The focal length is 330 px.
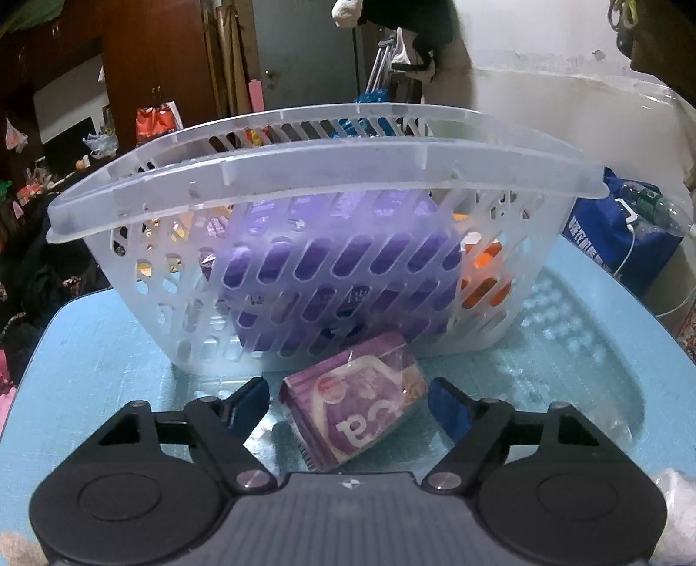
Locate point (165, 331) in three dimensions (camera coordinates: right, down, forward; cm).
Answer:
(-10.5, 1.3, 16.5)

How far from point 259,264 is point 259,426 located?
88 mm

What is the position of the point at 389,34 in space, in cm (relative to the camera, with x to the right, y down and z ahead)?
(22.6, -154.1, 132.6)

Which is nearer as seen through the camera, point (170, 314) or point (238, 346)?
point (170, 314)

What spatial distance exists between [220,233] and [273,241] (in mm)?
23

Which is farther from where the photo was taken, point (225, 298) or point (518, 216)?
point (225, 298)

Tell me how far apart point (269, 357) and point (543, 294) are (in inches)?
8.70

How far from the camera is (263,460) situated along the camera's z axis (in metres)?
0.149

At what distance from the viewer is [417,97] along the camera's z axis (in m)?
1.300

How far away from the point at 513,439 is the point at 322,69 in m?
2.750

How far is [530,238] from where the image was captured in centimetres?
14.0

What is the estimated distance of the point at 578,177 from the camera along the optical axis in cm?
10.5

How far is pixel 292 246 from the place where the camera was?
13.5cm

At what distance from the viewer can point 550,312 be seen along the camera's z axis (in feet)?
0.731

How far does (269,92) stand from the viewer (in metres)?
2.046

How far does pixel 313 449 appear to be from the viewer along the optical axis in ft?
0.433

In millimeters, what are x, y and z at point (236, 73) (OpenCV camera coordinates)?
(-863, -1810, 1896)

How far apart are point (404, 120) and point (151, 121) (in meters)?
2.258

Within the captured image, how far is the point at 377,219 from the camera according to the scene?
0.422 feet

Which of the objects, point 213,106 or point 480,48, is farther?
point 213,106

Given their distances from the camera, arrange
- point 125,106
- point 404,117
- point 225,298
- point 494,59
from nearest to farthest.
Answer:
point 225,298, point 404,117, point 494,59, point 125,106

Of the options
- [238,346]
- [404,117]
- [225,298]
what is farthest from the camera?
[404,117]

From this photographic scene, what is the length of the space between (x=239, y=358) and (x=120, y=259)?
9.2 centimetres
